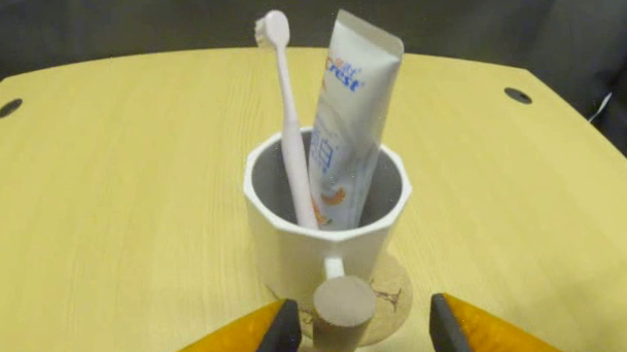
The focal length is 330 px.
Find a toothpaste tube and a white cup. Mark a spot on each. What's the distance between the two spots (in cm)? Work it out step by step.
Toothpaste tube: at (352, 162), depth ≈ 14.8 cm
White cup: at (293, 249), depth ≈ 14.2 cm
Gap in the image plane ≈ 5.2 cm
Depth gap = 14.8 - 14.2 = 0.6 cm
Total distance = √(gap in the image plane² + depth gap²) = √(5.2² + 0.6²) = 5.2 cm
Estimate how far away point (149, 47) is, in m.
0.514
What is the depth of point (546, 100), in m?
0.571
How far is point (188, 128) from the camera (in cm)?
34.4
